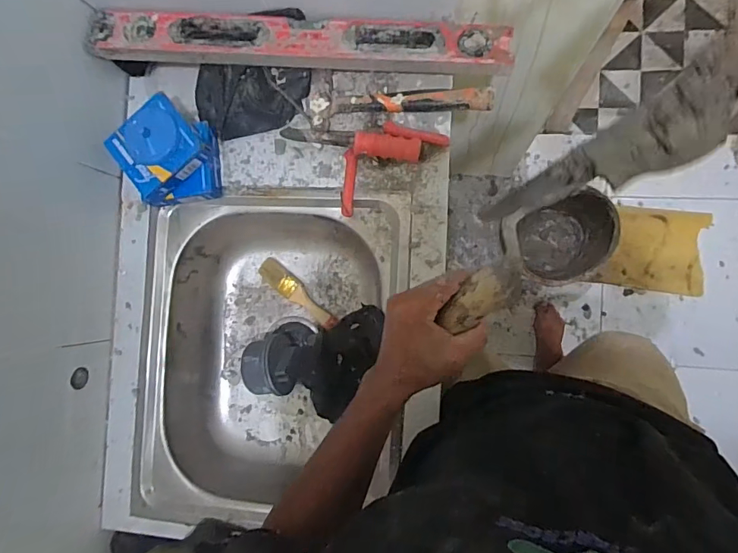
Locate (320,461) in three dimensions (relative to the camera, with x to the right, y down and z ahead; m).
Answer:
(-0.048, 0.182, 0.449)

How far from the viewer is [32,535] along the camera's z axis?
0.63 m

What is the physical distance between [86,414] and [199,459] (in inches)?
7.37

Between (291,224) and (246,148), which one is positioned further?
(291,224)

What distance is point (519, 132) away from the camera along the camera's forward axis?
102.8 centimetres

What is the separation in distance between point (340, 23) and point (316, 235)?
32.3 centimetres

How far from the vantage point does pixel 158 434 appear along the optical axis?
0.70 m

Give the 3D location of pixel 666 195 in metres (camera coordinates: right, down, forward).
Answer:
(0.887, -0.244, 1.364)

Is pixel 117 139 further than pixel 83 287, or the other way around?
pixel 83 287

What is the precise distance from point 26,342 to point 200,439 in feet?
0.97

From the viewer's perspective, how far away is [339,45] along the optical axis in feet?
2.05

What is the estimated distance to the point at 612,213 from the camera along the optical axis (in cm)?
122.7

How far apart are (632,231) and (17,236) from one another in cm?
147.4

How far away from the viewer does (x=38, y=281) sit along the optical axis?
658 mm

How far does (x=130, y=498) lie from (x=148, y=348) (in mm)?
226

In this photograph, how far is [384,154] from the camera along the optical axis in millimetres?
618

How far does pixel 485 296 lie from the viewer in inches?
15.42

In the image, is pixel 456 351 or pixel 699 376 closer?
pixel 456 351

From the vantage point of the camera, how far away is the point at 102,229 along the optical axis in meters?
0.81

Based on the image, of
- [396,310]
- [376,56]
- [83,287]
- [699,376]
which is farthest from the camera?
[699,376]

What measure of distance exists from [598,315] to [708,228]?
0.40m

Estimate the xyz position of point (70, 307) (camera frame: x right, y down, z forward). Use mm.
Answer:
(-482, 51, 737)

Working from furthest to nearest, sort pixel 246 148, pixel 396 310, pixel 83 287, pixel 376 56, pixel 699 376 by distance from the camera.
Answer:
pixel 699 376
pixel 83 287
pixel 246 148
pixel 376 56
pixel 396 310
